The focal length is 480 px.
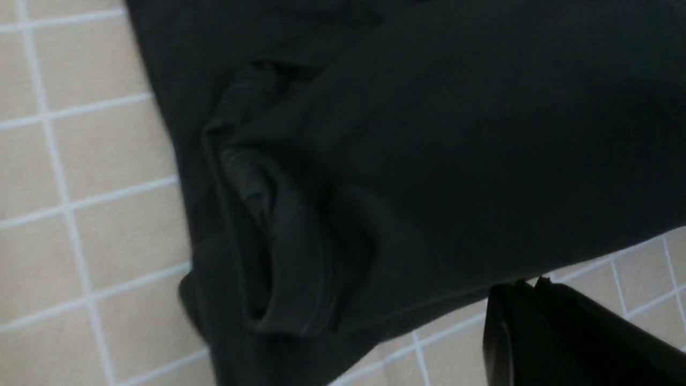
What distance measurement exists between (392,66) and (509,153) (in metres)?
0.084

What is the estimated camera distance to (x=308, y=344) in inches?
8.99

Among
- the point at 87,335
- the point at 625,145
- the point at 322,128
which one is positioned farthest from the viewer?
the point at 625,145

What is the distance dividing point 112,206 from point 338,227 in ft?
0.339

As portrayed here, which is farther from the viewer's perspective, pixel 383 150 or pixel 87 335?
pixel 383 150

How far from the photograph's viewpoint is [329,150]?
0.245 metres

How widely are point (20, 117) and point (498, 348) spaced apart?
0.207m

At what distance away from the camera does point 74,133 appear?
8.27 inches

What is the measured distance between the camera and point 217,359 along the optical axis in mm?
215

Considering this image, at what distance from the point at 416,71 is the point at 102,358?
20.5cm

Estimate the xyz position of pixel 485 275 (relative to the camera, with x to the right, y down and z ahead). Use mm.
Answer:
(76, 41, 262)

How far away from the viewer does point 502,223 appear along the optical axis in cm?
26.9

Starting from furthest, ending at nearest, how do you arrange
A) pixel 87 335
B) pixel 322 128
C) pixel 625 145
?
pixel 625 145
pixel 322 128
pixel 87 335

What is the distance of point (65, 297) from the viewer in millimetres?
205

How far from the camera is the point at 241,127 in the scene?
0.741ft

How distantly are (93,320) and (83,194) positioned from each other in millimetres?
55

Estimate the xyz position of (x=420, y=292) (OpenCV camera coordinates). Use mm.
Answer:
(39, 47, 246)

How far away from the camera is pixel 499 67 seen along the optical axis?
27.8 centimetres

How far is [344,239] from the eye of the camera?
24.1cm

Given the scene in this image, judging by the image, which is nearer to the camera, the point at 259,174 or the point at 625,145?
the point at 259,174

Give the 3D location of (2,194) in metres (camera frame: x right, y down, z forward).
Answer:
(-0.141, -0.002, 0.200)

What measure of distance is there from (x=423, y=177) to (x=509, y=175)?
5.3cm

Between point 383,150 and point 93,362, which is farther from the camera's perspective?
point 383,150
